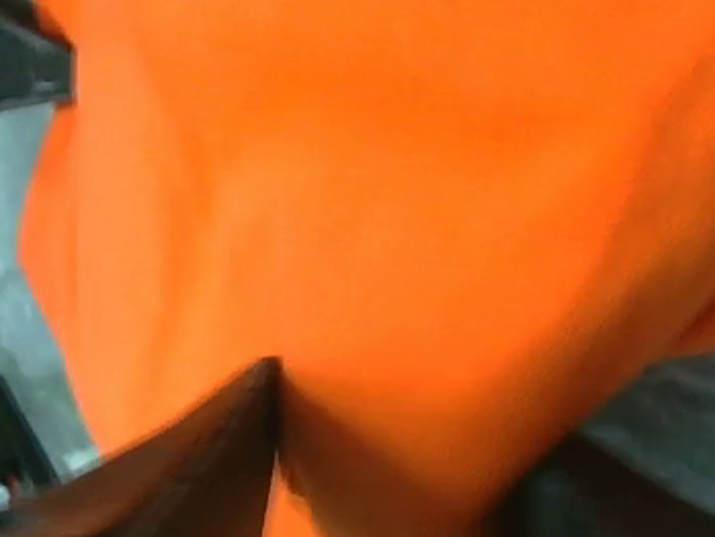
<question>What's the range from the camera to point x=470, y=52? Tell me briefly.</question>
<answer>Looking through the camera, point x=470, y=52 is about 3.8in away.</answer>
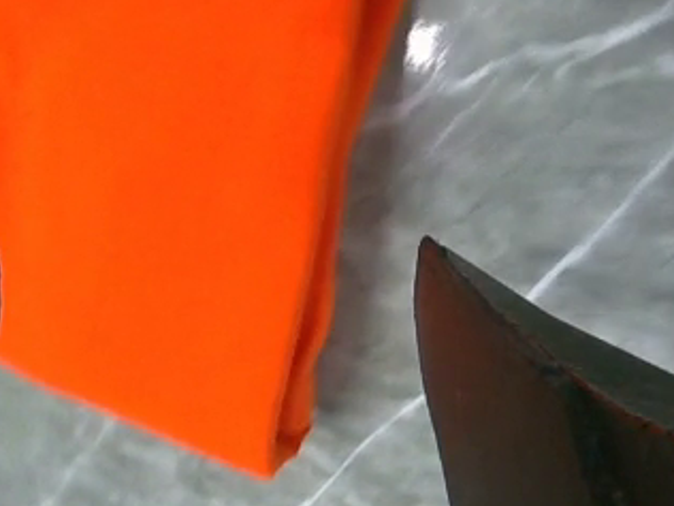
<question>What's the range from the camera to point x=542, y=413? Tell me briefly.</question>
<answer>Looking through the camera, point x=542, y=413 is about 3.6in away.</answer>
